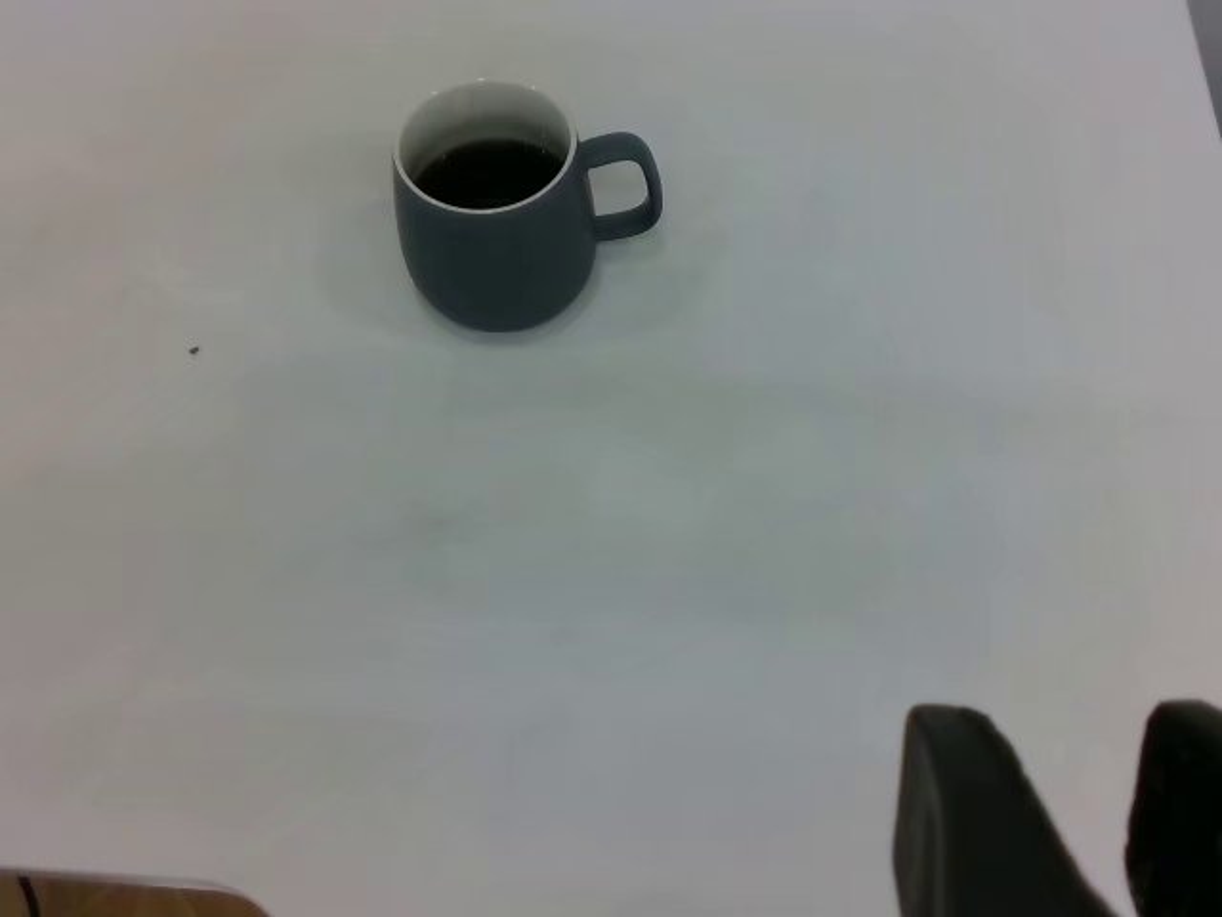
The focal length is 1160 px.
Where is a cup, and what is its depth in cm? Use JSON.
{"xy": [499, 220], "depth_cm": 49.9}
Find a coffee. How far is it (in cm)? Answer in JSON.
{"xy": [485, 172], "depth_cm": 55.7}
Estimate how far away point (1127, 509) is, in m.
0.529
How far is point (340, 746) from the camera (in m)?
0.475
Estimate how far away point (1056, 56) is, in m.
0.665
